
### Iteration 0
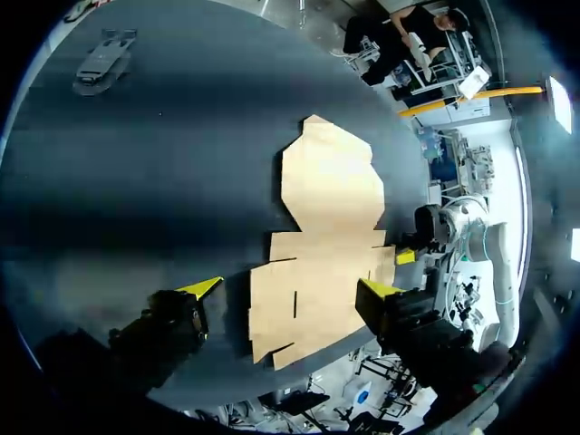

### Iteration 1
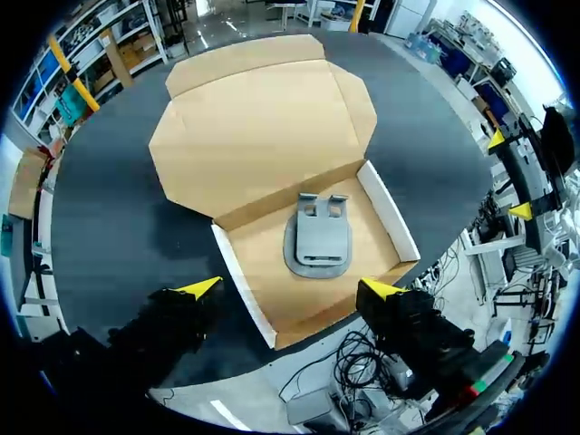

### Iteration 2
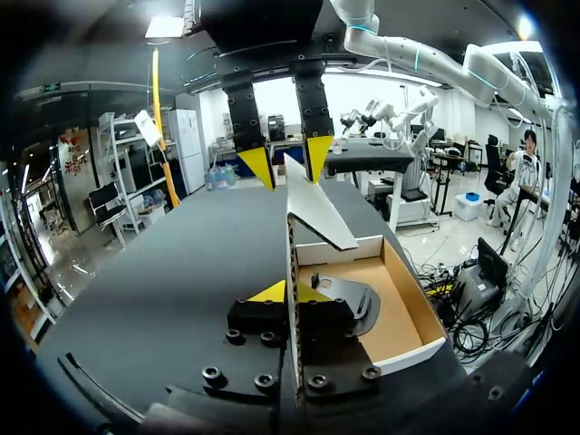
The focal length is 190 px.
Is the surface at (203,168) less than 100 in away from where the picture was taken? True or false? False
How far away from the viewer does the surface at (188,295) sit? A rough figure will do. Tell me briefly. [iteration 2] 10 in or so.
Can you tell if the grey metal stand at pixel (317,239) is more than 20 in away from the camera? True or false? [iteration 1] False
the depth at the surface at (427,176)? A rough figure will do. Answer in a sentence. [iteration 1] The depth is 10 in.
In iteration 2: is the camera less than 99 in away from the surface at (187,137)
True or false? False
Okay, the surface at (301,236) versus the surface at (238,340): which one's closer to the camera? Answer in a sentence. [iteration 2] The surface at (238,340) sits closer.
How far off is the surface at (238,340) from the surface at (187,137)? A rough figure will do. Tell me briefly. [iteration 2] About 177 in.
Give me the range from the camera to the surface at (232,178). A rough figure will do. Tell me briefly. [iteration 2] Estimated at 154 in.
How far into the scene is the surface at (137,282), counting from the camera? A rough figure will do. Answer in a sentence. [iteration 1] I'd estimate 7 in.
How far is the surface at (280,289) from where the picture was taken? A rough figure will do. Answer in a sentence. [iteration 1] It's roughly 8 in from the lens.
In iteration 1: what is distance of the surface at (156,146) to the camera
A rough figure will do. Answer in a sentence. The surface at (156,146) sits about 6 in away.
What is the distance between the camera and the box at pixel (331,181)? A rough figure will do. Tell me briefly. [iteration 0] Around 12 in.
